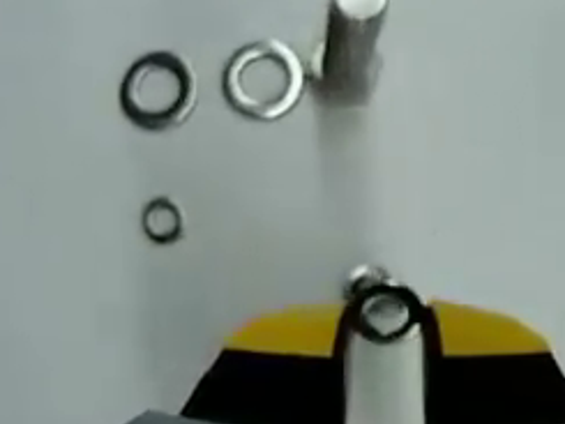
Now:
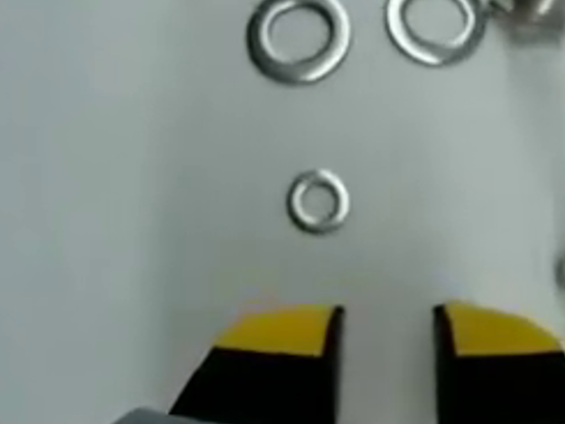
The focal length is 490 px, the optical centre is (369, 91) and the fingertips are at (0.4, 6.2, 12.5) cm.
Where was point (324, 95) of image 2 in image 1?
[175, 138]
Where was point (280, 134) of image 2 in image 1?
[140, 167]
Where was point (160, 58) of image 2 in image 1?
[58, 103]
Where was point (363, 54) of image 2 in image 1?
[206, 106]
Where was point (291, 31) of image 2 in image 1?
[154, 87]
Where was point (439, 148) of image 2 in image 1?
[258, 185]
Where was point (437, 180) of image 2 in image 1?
[255, 210]
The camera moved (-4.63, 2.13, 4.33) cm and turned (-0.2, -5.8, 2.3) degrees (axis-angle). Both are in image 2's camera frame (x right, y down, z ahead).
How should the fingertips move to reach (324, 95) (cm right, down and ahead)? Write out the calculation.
In image 1: (175, 138)
Lens distortion: too large to triangulate
Estimated depth ≈ 15.7 cm
Right of the camera = (x - centre x) · depth / focal length = (324 - 369) · 15.7 / 490 = -1.4 cm
Down from the camera = (y - centre y) · depth / focal length = (95 - 91) · 15.7 / 490 = 0.1 cm
From the fingertips = (right, down, depth) - fingertips = (-1.4, 0.1, 15.7) - (0.4, 6.2, 12.5) = (-1.8, -6.1, 3.2) cm
Between the fingers? no
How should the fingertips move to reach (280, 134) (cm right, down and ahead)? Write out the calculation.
In image 1: (140, 167)
Lens distortion: too large to triangulate
Estimated depth ≈ 15.3 cm
Right of the camera = (x - centre x) · depth / focal length = (280 - 369) · 15.3 / 490 = -2.8 cm
Down from the camera = (y - centre y) · depth / focal length = (134 - 91) · 15.3 / 490 = 1.3 cm
From the fingertips = (right, down, depth) - fingertips = (-2.8, 1.3, 15.3) - (0.4, 6.2, 12.5) = (-3.2, -4.9, 2.8) cm
Between the fingers? no
